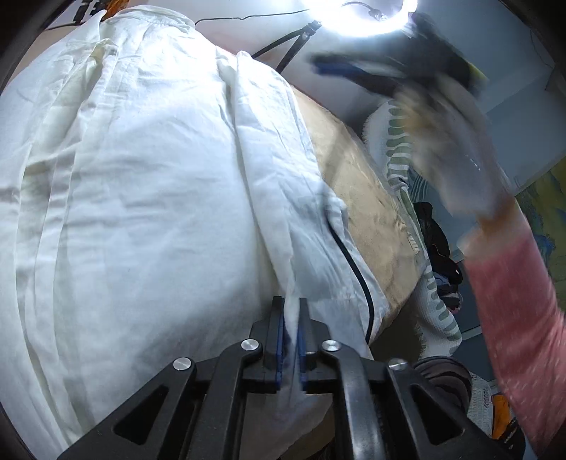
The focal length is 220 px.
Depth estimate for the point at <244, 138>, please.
It's roughly 16.2 centimeters from the lens.
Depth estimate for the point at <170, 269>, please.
It's roughly 8.7 centimeters from the lens.
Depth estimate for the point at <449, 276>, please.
It's roughly 71.2 centimeters from the lens.
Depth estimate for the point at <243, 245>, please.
It's roughly 12.0 centimeters from the lens.
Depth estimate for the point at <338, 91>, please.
It's roughly 59.9 centimeters from the lens.
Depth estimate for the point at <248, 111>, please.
It's roughly 18.0 centimeters from the lens.
